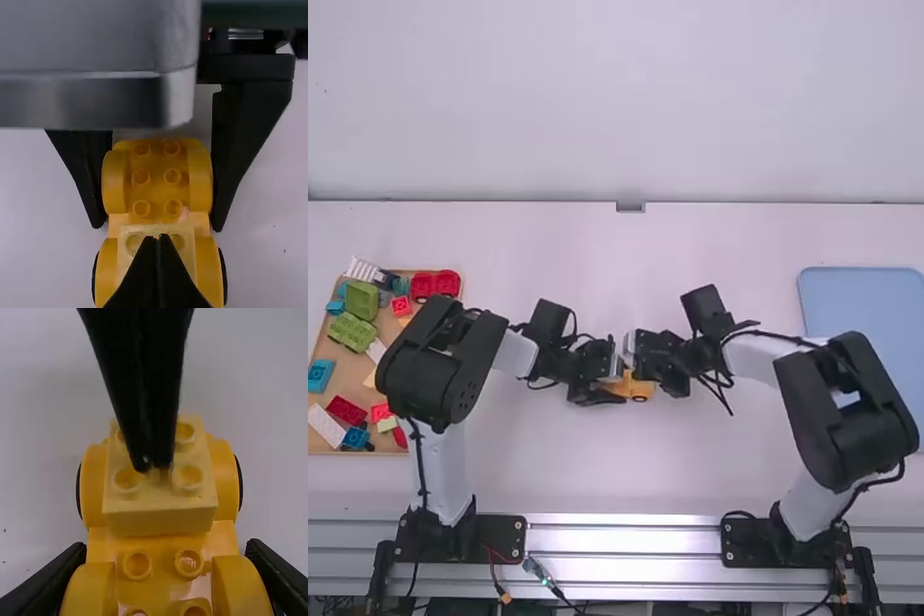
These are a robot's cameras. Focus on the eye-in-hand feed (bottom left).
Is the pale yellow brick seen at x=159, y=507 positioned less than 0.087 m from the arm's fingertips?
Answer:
yes
